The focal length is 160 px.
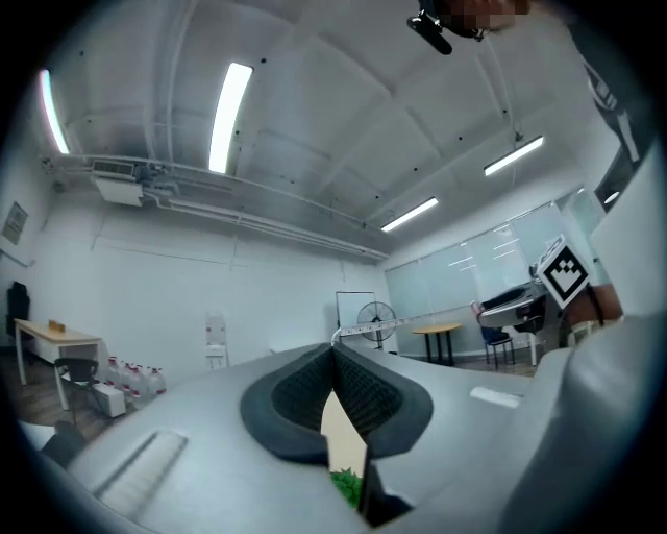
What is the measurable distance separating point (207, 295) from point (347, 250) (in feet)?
9.69

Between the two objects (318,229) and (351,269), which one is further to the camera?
(351,269)

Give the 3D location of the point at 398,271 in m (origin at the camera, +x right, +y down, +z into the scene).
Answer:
(1.794, 0.160, 4.163)

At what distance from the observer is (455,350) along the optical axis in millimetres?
2589

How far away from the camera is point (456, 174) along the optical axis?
8.780 ft

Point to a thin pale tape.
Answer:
[379,326]

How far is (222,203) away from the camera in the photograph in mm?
2422

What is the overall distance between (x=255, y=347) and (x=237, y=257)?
153.7 centimetres

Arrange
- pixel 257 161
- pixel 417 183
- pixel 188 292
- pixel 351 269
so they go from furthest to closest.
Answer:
pixel 351 269 → pixel 417 183 → pixel 257 161 → pixel 188 292

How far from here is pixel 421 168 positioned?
8.764 ft

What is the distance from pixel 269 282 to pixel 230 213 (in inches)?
51.76

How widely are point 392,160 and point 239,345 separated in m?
4.13

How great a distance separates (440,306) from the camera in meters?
3.11

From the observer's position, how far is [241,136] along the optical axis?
1745 mm

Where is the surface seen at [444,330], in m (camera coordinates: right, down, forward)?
(1.891, 1.099, 2.253)

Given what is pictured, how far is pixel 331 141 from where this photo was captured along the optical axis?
216.0cm

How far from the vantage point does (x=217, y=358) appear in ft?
5.39

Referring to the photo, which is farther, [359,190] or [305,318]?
[359,190]
